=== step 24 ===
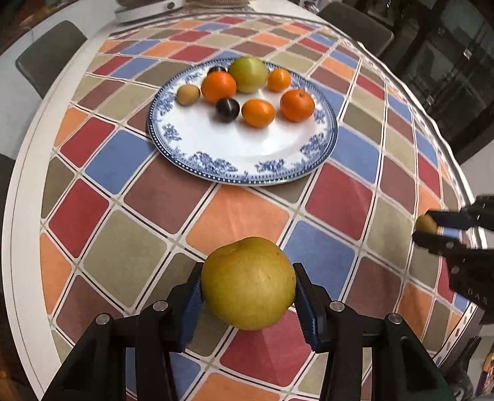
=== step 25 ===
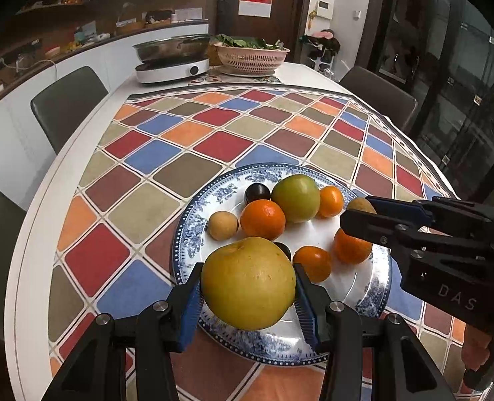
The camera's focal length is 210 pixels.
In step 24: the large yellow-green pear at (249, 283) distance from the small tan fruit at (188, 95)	8.2 in.
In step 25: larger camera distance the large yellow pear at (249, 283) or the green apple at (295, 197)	The green apple.
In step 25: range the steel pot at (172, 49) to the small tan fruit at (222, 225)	21.8 in.
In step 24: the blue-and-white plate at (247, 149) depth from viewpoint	7.8 in.
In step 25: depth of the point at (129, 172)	9.8 in.
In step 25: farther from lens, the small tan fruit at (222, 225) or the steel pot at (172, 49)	The steel pot.
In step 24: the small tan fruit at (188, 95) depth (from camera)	8.0 in.
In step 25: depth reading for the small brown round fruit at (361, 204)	5.2 in.
